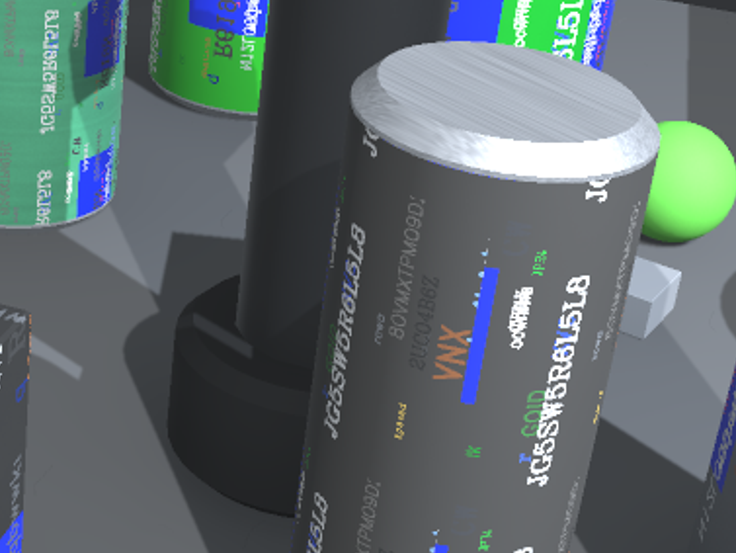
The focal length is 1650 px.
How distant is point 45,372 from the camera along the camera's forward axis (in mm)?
432

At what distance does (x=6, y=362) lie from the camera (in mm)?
303

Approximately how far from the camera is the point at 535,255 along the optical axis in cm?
26.6

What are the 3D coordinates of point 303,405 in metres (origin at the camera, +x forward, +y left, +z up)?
(0.373, 0.015, -0.029)

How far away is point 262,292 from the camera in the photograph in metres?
0.381

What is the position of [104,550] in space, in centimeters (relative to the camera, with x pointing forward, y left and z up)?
(37.1, 5.9, -6.1)

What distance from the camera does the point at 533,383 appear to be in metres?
0.278

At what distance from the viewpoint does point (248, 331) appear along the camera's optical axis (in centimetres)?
38.8

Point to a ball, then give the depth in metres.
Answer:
(690, 184), 0.527 metres

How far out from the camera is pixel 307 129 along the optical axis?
14.08 inches

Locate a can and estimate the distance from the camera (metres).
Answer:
(16, 4), 0.459 metres

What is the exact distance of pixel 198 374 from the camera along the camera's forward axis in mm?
383
